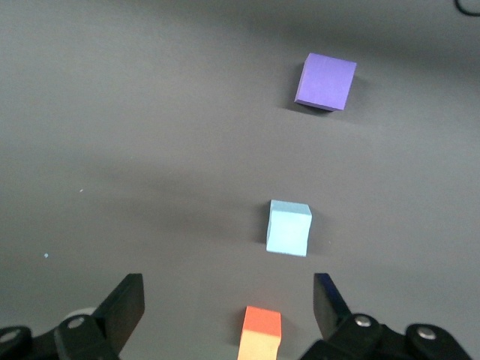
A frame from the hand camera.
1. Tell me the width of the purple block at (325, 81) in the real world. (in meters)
About 0.064 m.
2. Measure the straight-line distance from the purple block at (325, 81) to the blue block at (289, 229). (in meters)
approx 0.201 m
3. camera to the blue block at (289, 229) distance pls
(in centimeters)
Estimated at 40.1 cm.
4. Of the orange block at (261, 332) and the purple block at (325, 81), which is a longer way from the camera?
Looks like the orange block.
